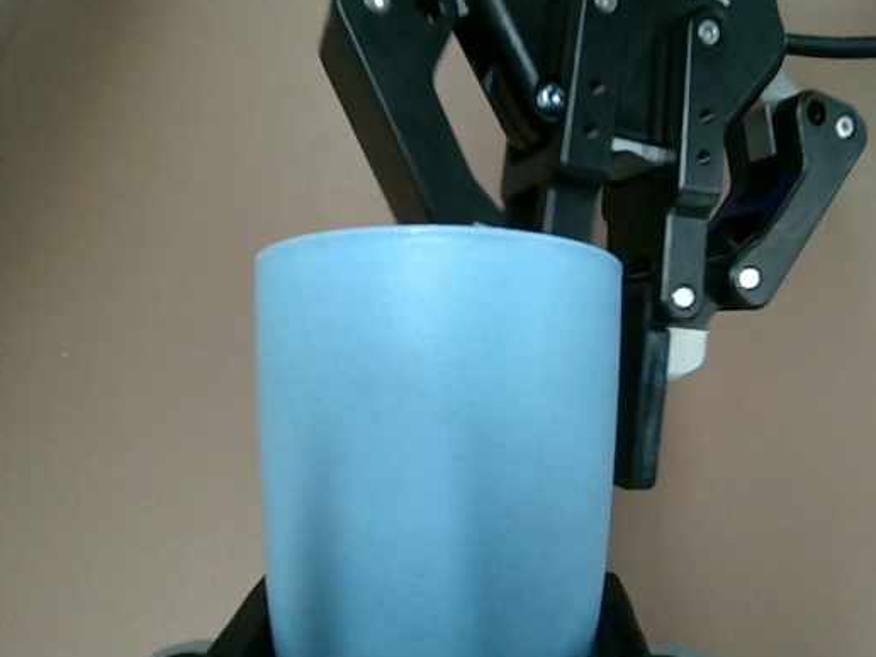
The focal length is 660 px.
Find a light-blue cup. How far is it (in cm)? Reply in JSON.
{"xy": [438, 360], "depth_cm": 8.9}
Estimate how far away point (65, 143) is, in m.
0.503
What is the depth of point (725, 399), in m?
0.483
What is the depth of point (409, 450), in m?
0.090
